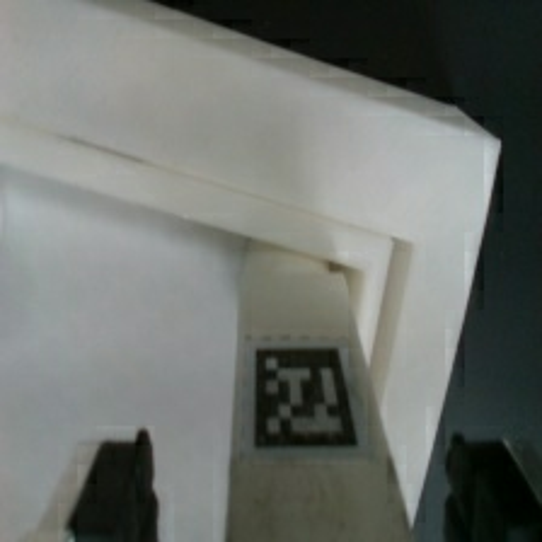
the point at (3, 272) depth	13.4 centimetres
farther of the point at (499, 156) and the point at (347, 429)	the point at (499, 156)
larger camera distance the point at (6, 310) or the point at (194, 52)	the point at (6, 310)
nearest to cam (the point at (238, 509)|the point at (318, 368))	the point at (238, 509)
